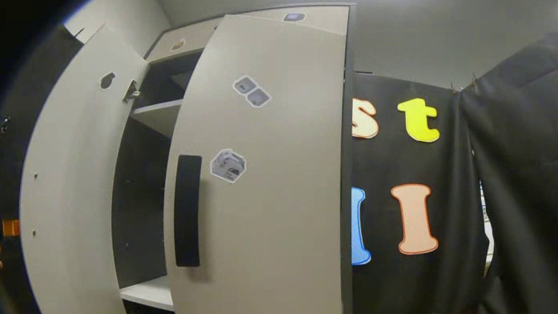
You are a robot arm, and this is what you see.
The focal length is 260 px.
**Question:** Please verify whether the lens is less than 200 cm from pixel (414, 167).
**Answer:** yes

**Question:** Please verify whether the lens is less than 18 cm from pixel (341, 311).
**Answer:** no

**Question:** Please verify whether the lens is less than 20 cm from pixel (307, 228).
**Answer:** no

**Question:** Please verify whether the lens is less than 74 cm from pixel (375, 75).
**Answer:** no

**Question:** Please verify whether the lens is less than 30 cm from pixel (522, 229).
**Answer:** no

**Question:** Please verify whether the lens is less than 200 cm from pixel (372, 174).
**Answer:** yes

